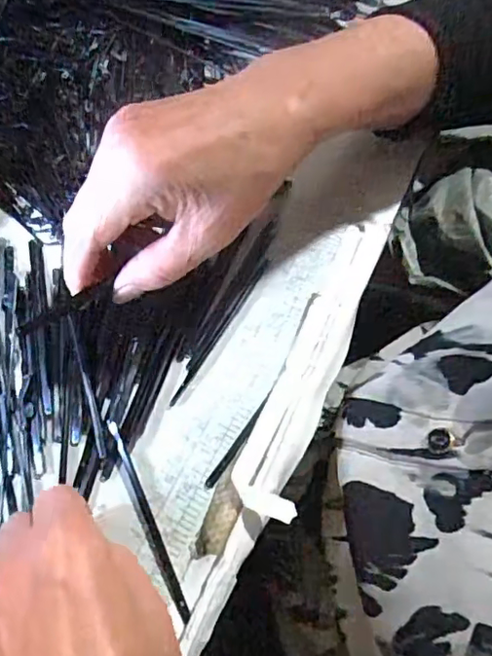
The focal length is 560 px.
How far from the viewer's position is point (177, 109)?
233 mm

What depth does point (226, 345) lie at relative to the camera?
29.8 centimetres

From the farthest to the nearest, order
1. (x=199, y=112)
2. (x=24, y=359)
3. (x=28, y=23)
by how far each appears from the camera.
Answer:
(x=28, y=23) > (x=24, y=359) > (x=199, y=112)

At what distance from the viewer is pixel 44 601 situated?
165 mm

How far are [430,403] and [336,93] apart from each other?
0.147 m

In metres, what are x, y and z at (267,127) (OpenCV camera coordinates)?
(0.006, -0.086, 0.235)

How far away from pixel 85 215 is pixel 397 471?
183mm

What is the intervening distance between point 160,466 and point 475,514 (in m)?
0.134

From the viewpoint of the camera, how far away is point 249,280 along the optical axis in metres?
0.311

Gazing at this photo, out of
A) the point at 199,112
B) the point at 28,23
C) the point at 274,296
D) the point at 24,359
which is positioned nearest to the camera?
the point at 199,112

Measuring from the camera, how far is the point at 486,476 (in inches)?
9.63

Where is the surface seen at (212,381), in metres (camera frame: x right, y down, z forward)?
(-0.021, 0.026, 0.290)

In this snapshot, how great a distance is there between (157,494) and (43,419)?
0.069m

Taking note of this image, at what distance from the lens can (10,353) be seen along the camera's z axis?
0.922 feet

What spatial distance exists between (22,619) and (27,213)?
0.765 ft

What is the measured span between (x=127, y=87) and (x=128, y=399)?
8.42 inches

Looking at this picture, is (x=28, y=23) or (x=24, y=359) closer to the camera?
(x=24, y=359)

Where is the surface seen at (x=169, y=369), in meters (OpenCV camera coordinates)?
(-0.044, 0.021, 0.290)

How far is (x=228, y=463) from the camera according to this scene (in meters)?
0.272

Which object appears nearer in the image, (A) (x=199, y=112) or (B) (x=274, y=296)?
(A) (x=199, y=112)

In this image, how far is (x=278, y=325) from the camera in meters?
0.305

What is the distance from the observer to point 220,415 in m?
0.284

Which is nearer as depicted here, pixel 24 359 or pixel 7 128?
pixel 24 359
